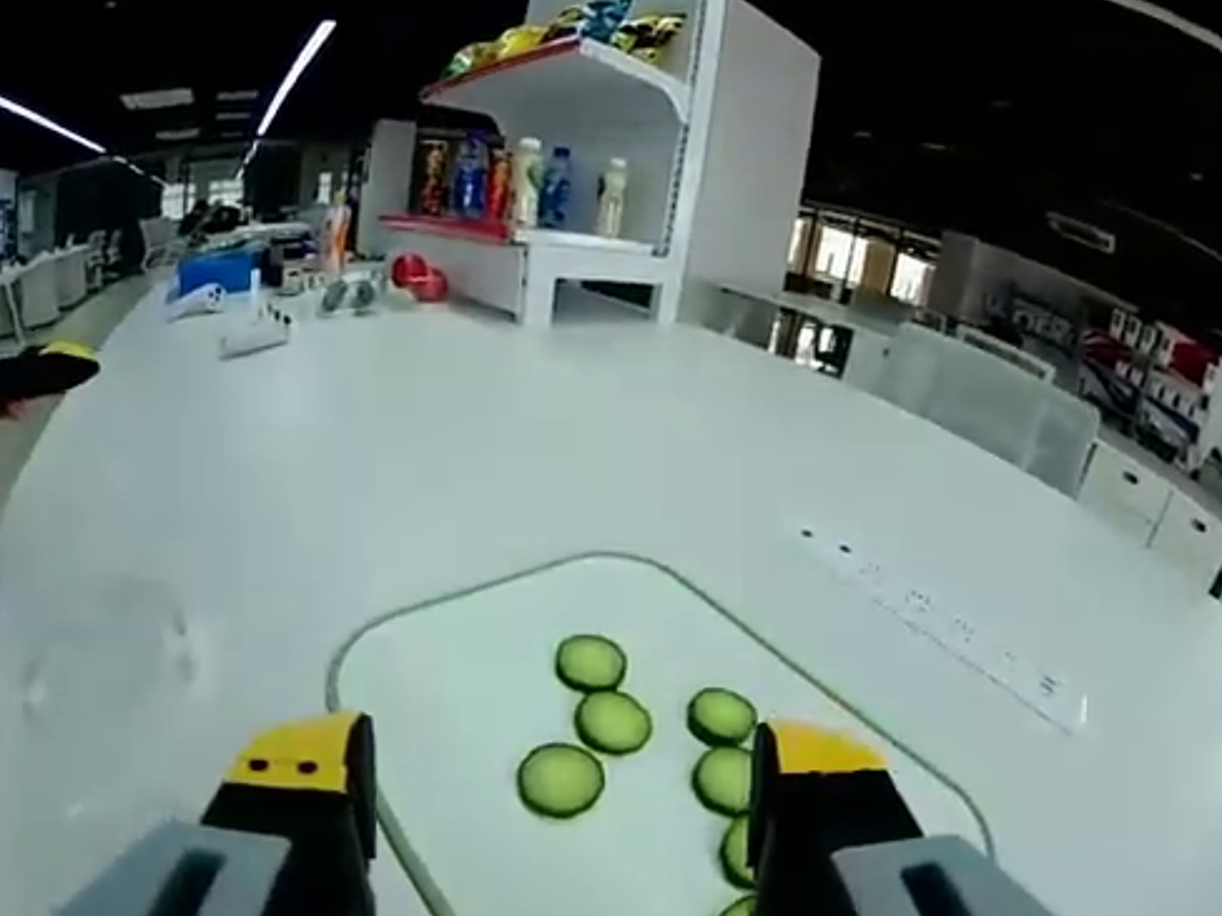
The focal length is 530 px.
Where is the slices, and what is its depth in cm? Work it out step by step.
Location: (588, 663)
Opposite edges: (555, 663), (626, 663)
Size in pixels = 626 − 555 = 71 px
True size ≈ 3.2 cm
Distance from the camera = focal length × true size ÷ size in pixels = 530 × 3.2 ÷ 71 = 23.9 cm
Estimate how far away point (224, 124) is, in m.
4.262
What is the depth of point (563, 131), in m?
1.089
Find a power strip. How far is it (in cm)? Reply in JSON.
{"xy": [939, 613], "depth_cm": 29.9}
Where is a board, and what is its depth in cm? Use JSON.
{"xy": [462, 696], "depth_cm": 20.9}
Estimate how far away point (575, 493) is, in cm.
39.1
